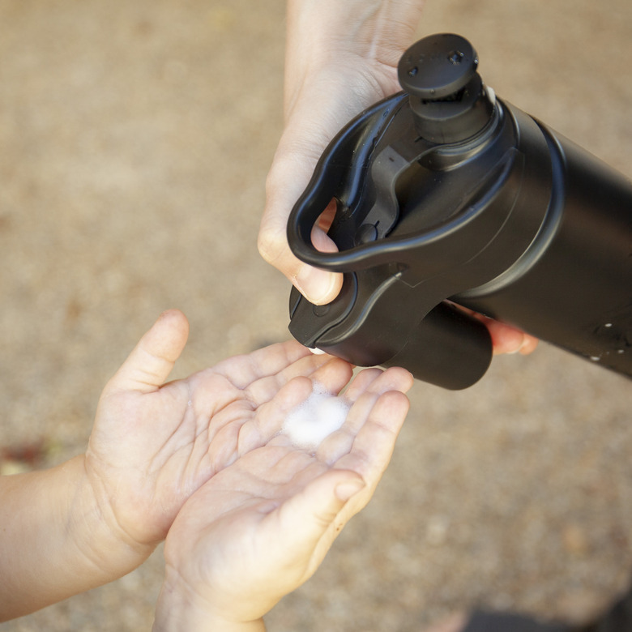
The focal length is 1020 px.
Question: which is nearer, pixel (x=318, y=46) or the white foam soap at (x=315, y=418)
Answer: the white foam soap at (x=315, y=418)

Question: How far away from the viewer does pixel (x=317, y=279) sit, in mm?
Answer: 389mm

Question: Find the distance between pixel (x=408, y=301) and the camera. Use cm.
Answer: 37.8cm

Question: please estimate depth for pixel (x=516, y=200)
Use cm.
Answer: 34.9cm

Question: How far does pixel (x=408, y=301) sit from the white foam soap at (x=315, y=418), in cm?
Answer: 7.5cm

